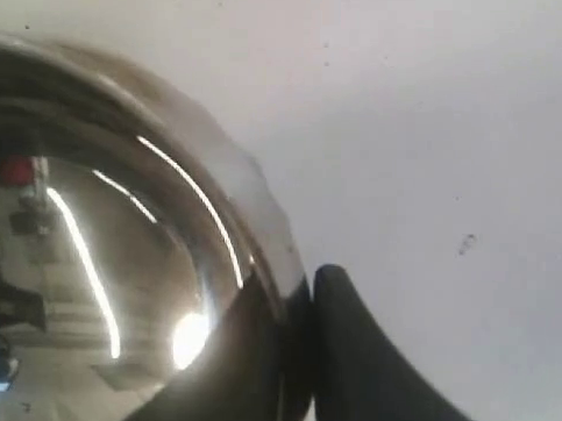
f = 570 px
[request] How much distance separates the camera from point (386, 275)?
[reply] roughly 17.9cm
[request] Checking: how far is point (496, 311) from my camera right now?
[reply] roughly 17.6cm
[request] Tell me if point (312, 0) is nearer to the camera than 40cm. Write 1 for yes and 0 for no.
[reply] 1
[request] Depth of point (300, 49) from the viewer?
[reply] roughly 17.8cm
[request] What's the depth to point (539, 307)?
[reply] roughly 17.5cm
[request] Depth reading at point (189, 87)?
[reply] roughly 18.2cm
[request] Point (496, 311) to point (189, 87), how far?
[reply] roughly 11.8cm
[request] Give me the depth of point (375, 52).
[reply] roughly 17.6cm
